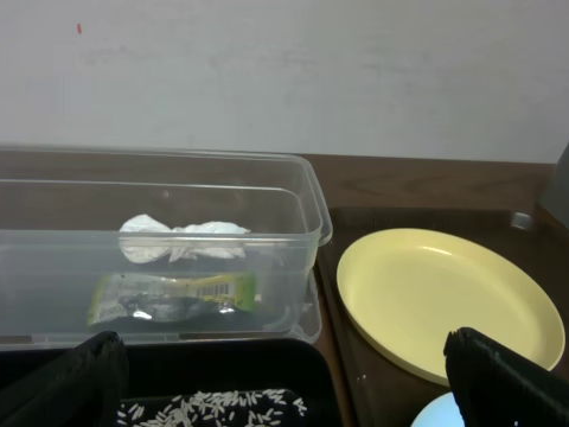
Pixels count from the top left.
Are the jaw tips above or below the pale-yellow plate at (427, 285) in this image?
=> Below
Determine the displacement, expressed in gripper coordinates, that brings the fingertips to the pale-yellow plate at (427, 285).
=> 5.3 inches right, 5.8 inches down and 8.8 inches forward
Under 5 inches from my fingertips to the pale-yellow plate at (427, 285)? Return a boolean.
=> False
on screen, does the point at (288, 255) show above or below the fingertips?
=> Above
